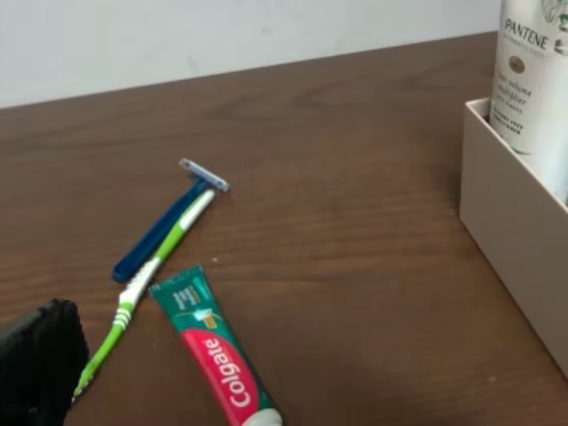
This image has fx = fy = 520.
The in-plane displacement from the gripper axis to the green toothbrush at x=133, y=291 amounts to 11 centimeters to the left and 15 centimeters down.
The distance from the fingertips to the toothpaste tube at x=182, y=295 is 24 centimeters.
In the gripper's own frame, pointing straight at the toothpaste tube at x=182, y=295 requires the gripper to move down.
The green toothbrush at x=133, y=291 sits 26 centimeters from the gripper's fingertips.
